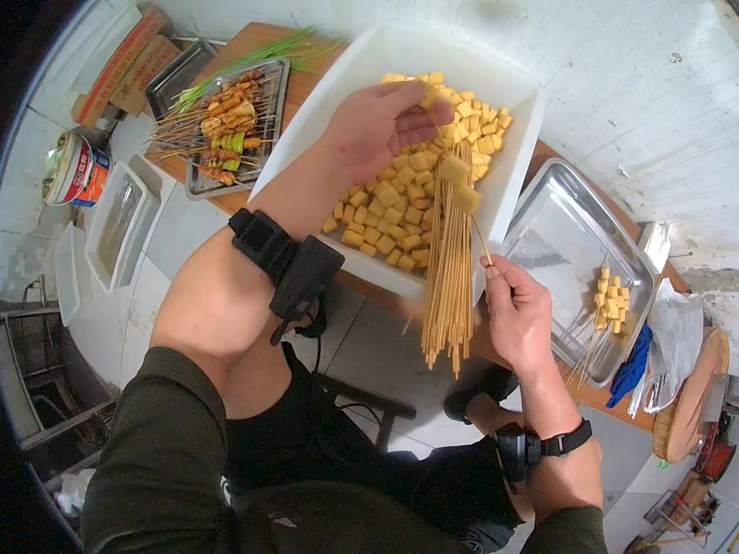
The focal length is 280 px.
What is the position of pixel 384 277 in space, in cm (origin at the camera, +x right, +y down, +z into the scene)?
(1.8, 0.0, 34.3)

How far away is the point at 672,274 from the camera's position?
41.7 cm

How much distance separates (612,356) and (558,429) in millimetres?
359

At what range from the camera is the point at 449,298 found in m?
0.322

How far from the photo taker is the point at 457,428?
71.9 cm

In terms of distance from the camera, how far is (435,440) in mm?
713

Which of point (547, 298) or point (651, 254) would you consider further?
point (651, 254)

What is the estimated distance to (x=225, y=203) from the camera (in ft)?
1.525

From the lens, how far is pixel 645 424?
16.38 inches

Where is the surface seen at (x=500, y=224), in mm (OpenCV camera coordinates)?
(169, -70, 336)

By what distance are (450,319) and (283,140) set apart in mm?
316

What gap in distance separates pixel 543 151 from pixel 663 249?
14.92 inches

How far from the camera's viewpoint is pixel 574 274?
447mm

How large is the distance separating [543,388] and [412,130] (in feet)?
0.988

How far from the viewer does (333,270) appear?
0.776ft

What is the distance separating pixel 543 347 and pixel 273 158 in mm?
395

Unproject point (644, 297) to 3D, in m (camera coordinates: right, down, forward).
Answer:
(0.607, 0.047, 0.410)

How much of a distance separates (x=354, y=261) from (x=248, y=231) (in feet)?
0.507

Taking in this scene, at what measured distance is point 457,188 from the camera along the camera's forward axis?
26.3 cm
